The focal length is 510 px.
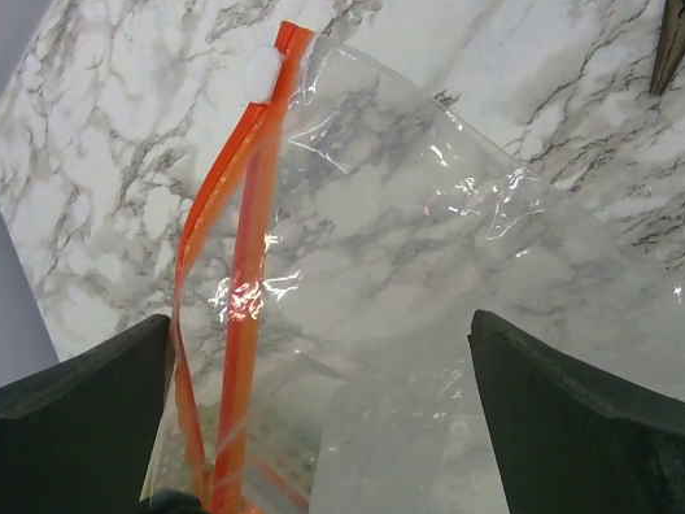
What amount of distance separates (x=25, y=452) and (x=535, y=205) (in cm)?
27.8

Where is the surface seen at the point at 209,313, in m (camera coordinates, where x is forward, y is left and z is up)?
(0.453, 0.118, -0.050)

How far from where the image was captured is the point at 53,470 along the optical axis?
0.274ft

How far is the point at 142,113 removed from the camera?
466 mm

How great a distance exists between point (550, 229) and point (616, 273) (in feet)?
0.139

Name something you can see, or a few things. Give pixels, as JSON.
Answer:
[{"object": "white slider", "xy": [265, 73]}, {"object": "zipper", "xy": [240, 309]}]

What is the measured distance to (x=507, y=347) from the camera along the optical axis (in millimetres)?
115

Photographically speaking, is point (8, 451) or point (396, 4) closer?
point (8, 451)

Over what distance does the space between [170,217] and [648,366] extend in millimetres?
387

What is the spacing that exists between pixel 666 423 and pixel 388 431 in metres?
0.318

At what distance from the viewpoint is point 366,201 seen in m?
0.355

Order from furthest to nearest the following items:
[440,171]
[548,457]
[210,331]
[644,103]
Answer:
[210,331] > [440,171] > [644,103] > [548,457]

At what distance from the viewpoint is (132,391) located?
115 millimetres

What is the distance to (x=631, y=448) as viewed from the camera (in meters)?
0.066

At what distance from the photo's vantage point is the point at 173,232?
46.5cm

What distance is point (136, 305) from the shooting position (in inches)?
20.02

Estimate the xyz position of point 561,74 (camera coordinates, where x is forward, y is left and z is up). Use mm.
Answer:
(279, -121, 101)

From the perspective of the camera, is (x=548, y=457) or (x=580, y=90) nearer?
(x=548, y=457)
